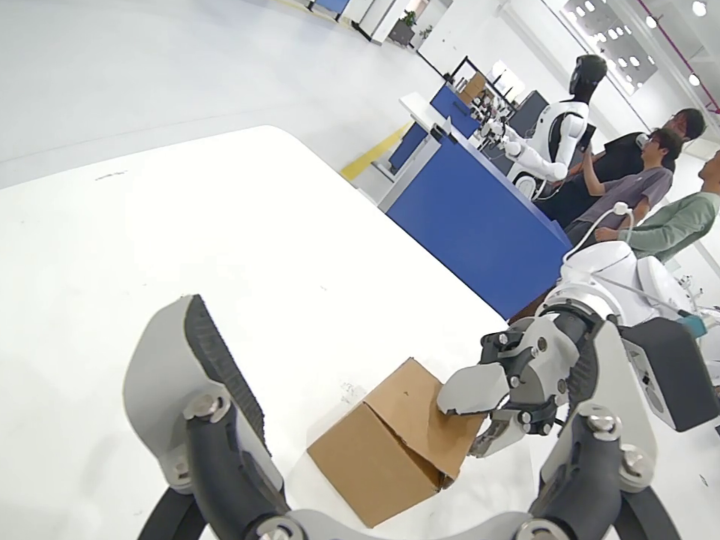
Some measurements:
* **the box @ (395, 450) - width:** 3.9 inches
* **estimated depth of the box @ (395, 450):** 9.7 inches
